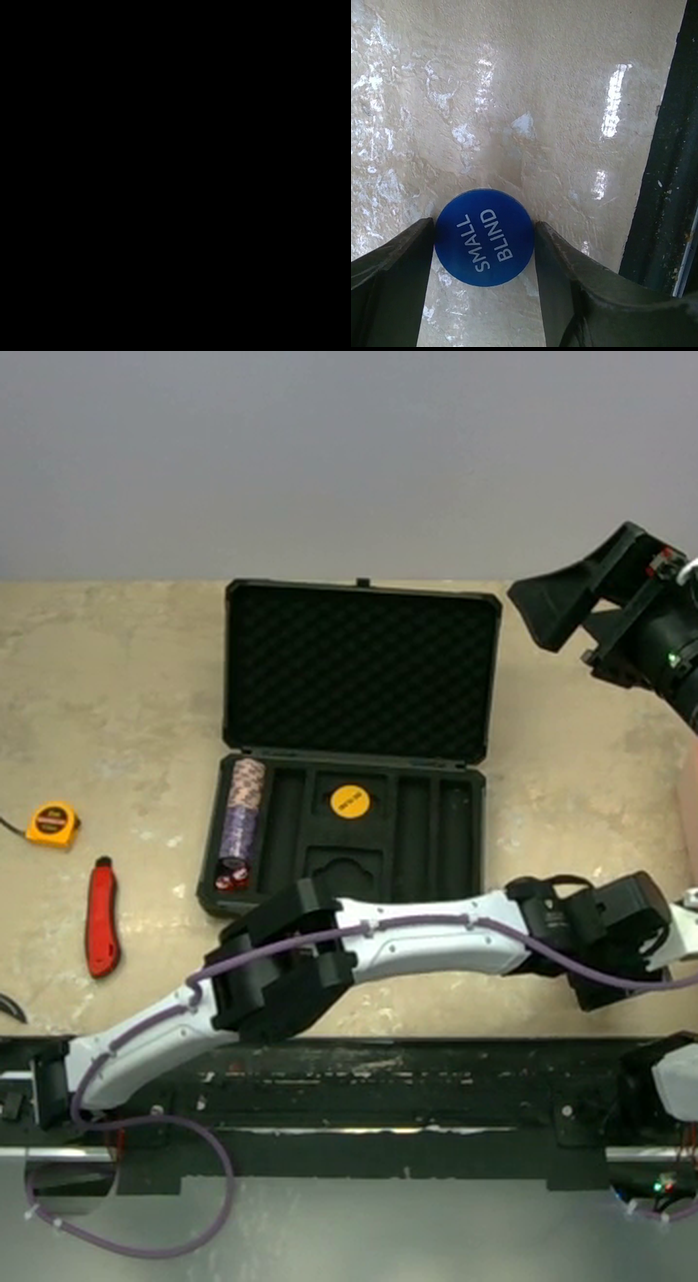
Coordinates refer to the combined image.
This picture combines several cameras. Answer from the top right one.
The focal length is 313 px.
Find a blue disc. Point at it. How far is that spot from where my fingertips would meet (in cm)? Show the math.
Where the fingertips would meet: pixel (484, 226), depth ≈ 14.8 cm
Blue disc: pixel (483, 239), depth ≈ 14.3 cm
Ahead = object depth - fingertip depth = 14.3 - 14.8 = -0.5 cm
Right of the fingertips ≈ 0.0 cm
Down from the fingertips ≈ 0.5 cm
Distance = √(ahead² + right² + down²) = √((-0.5)² + 0.0² + 0.5²) = 0.7 cm
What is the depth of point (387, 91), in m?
0.145
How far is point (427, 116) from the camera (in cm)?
14.6
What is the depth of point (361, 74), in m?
0.144
